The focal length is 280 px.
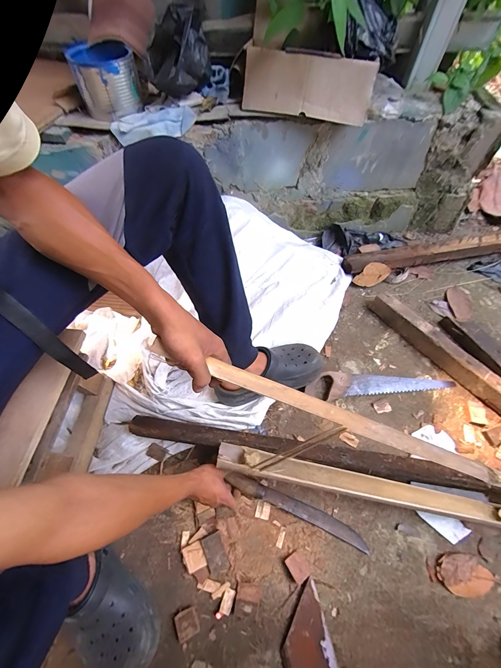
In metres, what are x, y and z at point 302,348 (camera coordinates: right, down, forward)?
(0.131, 0.037, 0.714)

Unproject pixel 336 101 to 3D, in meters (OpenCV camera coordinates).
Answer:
(0.221, -0.600, 0.724)

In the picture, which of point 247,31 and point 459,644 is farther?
point 247,31

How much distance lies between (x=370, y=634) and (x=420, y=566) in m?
0.15

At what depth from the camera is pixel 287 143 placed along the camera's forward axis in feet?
2.67

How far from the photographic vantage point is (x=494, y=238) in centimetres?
100.9

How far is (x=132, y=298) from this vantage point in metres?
0.36

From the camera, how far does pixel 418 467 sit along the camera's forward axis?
0.59m

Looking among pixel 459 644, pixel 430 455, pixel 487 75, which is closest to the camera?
pixel 430 455

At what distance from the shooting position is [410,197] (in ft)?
3.26

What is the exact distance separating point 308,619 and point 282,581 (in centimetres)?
6.8

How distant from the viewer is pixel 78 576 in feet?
1.42

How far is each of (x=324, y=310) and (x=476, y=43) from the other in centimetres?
85.0

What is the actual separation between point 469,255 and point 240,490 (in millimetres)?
1093

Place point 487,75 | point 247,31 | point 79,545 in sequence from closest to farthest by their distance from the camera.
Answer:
point 79,545 → point 247,31 → point 487,75

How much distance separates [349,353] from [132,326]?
2.083 feet

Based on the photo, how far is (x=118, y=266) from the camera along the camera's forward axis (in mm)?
348

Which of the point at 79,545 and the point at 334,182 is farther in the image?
the point at 334,182

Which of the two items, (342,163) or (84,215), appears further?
(342,163)

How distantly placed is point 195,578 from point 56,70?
1521 mm

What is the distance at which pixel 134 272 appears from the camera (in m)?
0.35

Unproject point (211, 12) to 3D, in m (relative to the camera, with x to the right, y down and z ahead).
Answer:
(-0.110, -0.917, 0.801)

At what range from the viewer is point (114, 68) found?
2.201 feet
